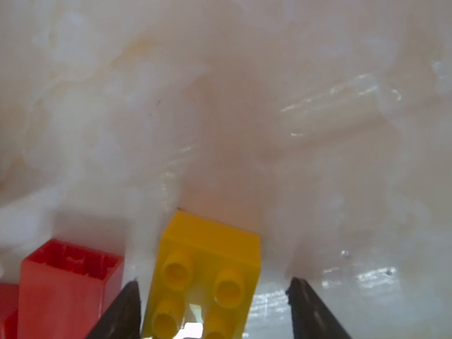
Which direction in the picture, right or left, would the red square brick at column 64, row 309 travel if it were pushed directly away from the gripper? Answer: left
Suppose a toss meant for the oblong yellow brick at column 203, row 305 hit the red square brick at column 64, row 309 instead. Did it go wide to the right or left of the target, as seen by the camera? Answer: left
